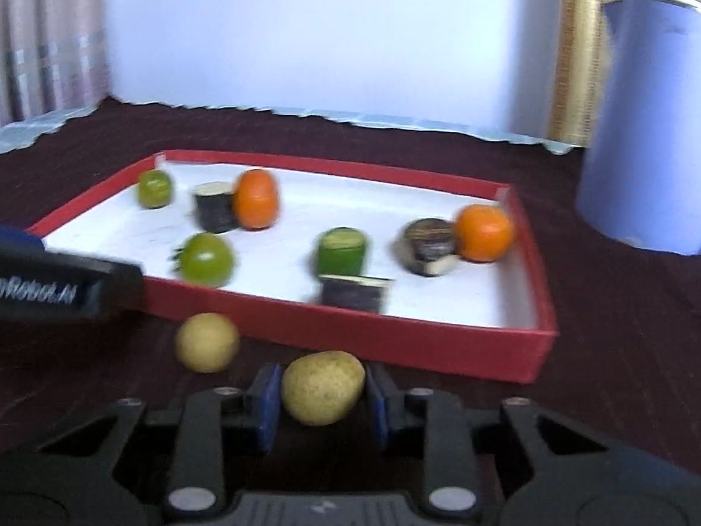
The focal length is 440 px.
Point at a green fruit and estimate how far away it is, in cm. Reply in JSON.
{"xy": [206, 263], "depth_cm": 24.5}
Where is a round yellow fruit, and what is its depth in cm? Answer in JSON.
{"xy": [206, 341], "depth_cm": 19.6}
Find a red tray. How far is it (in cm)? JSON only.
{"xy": [478, 352], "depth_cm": 18.8}
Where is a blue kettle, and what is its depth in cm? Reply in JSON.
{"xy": [657, 185], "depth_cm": 29.2}
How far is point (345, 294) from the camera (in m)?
0.204
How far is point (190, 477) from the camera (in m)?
0.062
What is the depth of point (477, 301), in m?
0.252
